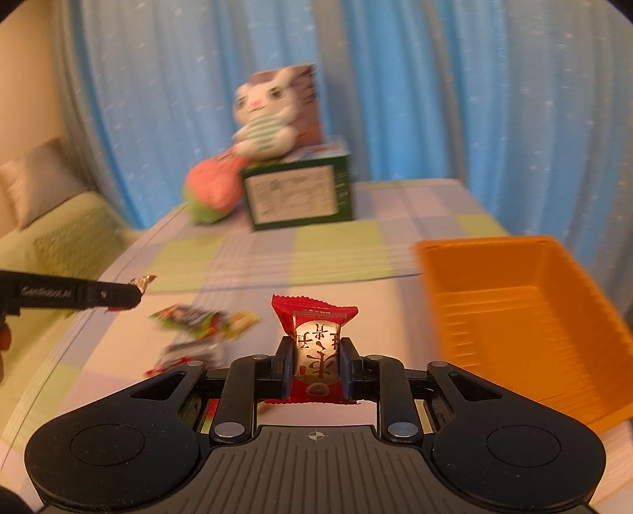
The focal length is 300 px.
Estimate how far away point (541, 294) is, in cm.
31.0
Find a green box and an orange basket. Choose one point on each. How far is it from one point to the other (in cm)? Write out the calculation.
Green box: at (302, 188), depth ≈ 51.1 cm
Orange basket: at (519, 314), depth ≈ 29.6 cm
Gap across the image ≈ 33.7 cm
Depth gap = 51.1 − 29.6 = 21.5 cm
Straight-line distance = √(gap across the image² + depth gap²) = √(33.7² + 21.5²) = 40.0 cm
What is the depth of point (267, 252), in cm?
49.1
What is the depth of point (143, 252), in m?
0.58
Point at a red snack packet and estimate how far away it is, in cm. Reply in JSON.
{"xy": [313, 322], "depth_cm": 13.2}
